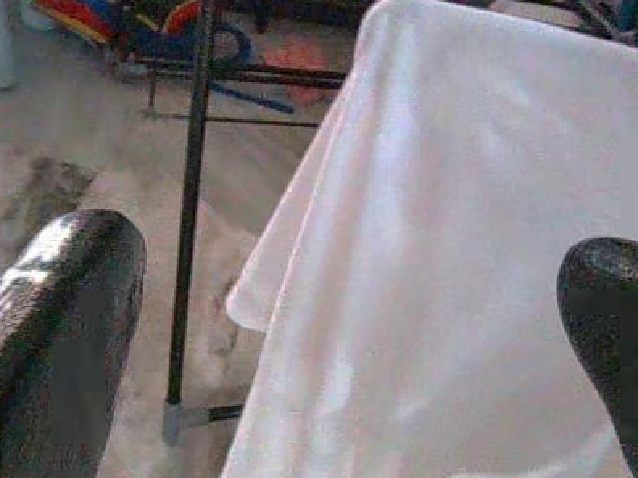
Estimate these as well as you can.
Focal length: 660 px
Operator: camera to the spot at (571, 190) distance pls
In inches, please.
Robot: approx. 10.8in
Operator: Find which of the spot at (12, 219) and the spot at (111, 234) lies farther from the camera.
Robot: the spot at (12, 219)
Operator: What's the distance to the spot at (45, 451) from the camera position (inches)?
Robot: approx. 2.7in
